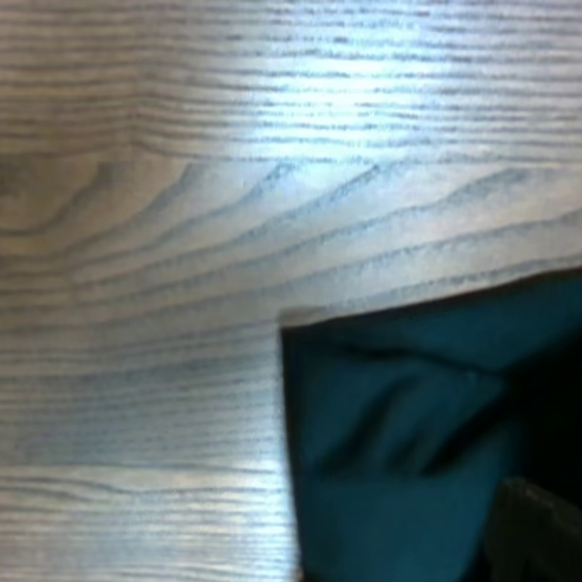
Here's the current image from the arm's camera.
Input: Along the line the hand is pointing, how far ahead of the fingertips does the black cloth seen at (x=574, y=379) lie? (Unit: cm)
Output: 11.4 centimetres.
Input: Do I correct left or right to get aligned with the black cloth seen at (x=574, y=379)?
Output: Right.
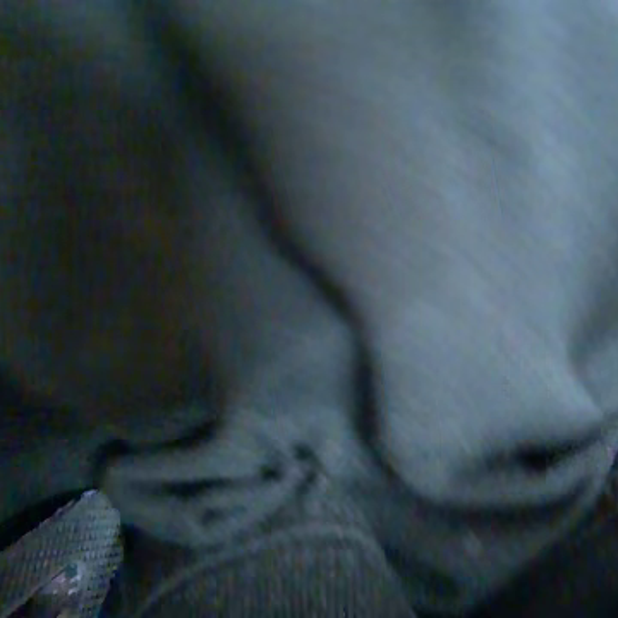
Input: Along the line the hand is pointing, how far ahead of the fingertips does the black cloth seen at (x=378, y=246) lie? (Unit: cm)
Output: 2.9 centimetres.
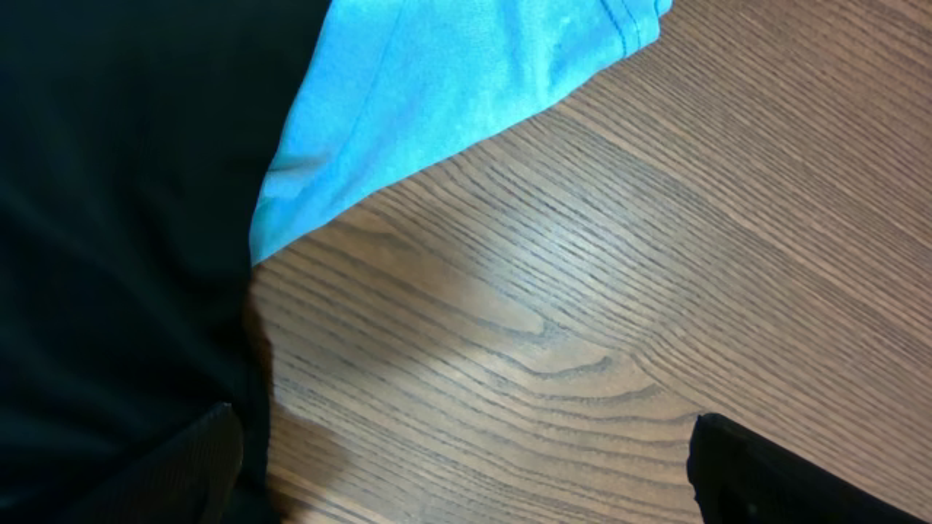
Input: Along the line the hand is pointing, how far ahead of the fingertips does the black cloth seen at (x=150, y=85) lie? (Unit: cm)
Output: 12.4 centimetres.
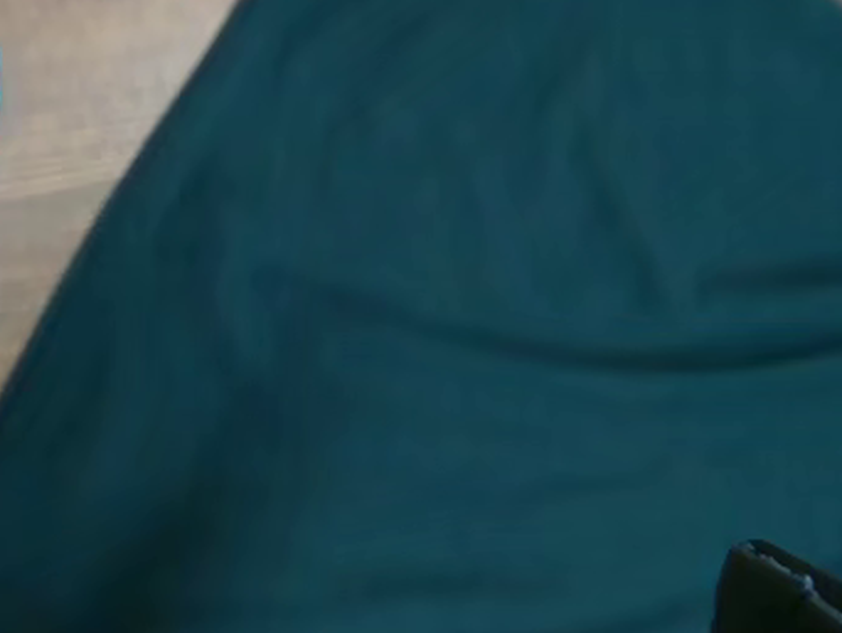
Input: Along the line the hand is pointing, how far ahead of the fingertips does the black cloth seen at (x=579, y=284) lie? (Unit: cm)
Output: 26.9 centimetres.
